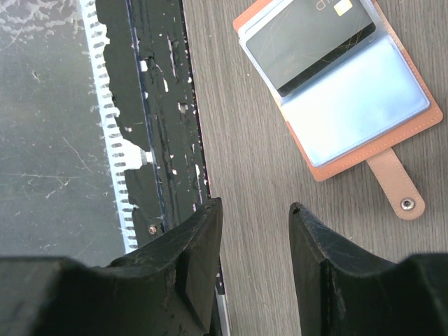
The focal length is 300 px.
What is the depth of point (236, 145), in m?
0.287
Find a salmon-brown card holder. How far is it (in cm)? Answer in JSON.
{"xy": [306, 112], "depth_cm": 24.5}
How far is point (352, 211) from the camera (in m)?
0.256
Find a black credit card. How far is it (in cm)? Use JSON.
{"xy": [316, 29], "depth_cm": 22.5}
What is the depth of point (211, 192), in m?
0.306
